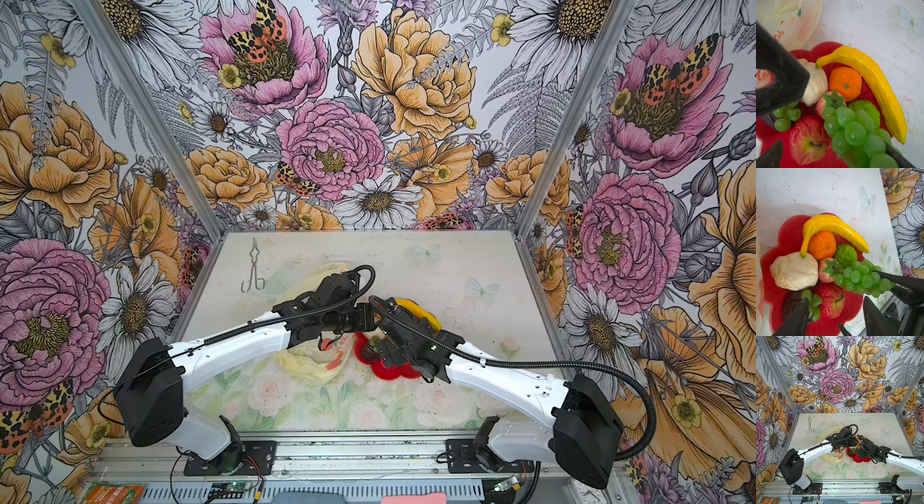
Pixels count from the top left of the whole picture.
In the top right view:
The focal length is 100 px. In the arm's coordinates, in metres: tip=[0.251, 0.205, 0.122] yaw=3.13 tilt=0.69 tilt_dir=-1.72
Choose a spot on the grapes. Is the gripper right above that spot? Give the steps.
Grapes: at (853, 130)
Spot straight below the gripper: (829, 145)
Error right in the picture: about 0.018 m
Error up in the picture: about 0.015 m
Picture right, in the arm's axes = (cos(yaw), sin(yaw)) = (cos(3.13), sin(3.13)) = (-1.000, 0.012)
Picture up, in the arm's axes = (-sin(yaw), cos(yaw)) = (-0.012, -1.000)
Move = error right * picture right + error up * picture up = 0.018 * (-1.000, 0.012) + 0.015 * (-0.012, -1.000) = (-0.018, -0.015) m
Goal = tip + move = (0.251, 0.205) + (-0.018, -0.015) = (0.233, 0.190) m
Distance to move = sqrt((-0.018)^2 + (-0.015)^2) = 0.023 m
Lined up (within 0.02 m)? 0.023 >= 0.02, so no
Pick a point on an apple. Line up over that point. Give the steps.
Apple: at (809, 141)
Spot straight below the gripper: (829, 145)
Error right in the picture: about -0.024 m
Error up in the picture: about -0.007 m (measured parallel to the ground, though from here the point appears above the landing spot)
Picture right, in the arm's axes = (cos(yaw), sin(yaw)) = (cos(3.13), sin(3.13)) = (-1.000, 0.012)
Picture up, in the arm's axes = (-sin(yaw), cos(yaw)) = (-0.012, -1.000)
Move = error right * picture right + error up * picture up = -0.024 * (-1.000, 0.012) + (-0.007) * (-0.012, -1.000) = (0.024, 0.007) m
Goal = tip + move = (0.251, 0.205) + (0.024, 0.007) = (0.275, 0.212) m
Distance to move = sqrt(0.024^2 + 0.007^2) = 0.025 m
Lined up before the move (within 0.02 m)? 0.025 >= 0.02, so no
